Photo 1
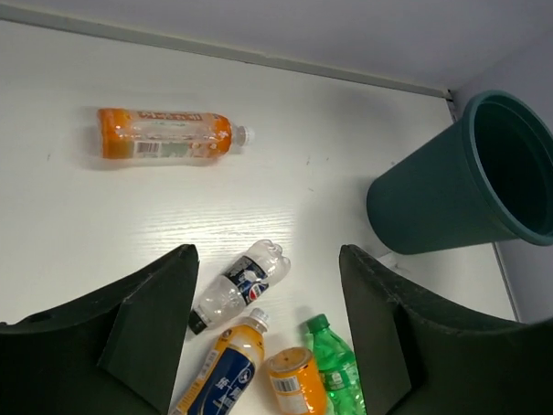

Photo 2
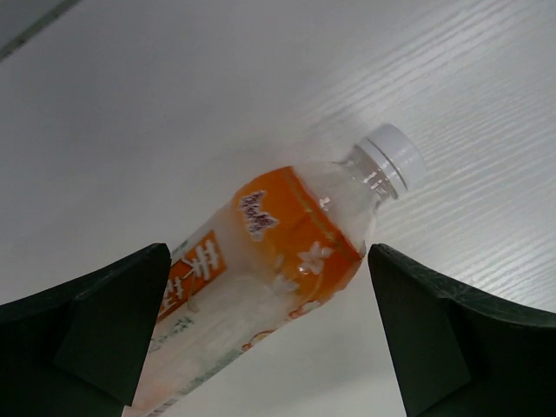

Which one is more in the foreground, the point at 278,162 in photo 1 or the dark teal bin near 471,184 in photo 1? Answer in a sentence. I'd say the dark teal bin near 471,184 in photo 1.
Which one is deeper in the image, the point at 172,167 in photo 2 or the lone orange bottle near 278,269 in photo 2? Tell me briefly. Probably the point at 172,167 in photo 2.
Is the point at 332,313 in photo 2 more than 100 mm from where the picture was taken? yes
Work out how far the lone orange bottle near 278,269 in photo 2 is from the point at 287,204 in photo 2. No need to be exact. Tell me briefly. Around 24 mm.
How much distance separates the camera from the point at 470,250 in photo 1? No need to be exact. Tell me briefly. 751 mm, roughly.
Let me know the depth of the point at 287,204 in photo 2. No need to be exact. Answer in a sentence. I'd say 125 mm.
